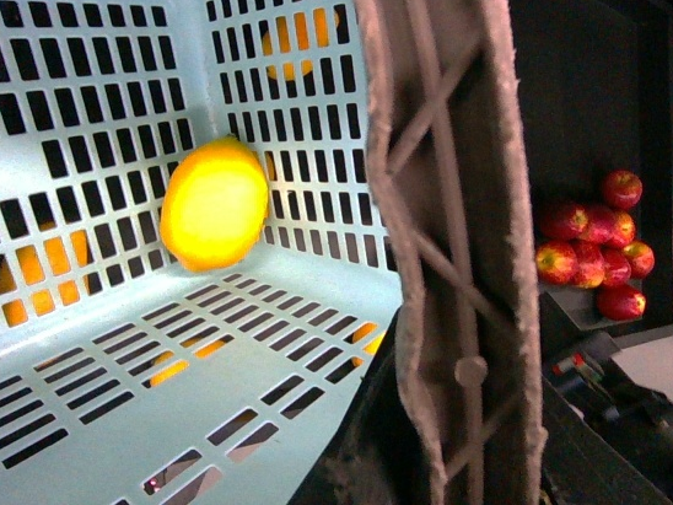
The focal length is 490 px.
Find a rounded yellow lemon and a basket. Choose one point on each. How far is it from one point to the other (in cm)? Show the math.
Rounded yellow lemon: at (216, 204), depth ≈ 28.3 cm
Basket: at (111, 396), depth ≈ 23.5 cm
Difference in the image plane ≈ 10.0 cm
Depth difference = 28.3 − 23.5 = 4.8 cm
Distance = √(difference in the image plane² + depth difference²) = √(10.0² + 4.8²) = 11.1 cm
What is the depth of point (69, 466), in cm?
19.9
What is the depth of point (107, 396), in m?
0.23
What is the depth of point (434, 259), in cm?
6.9
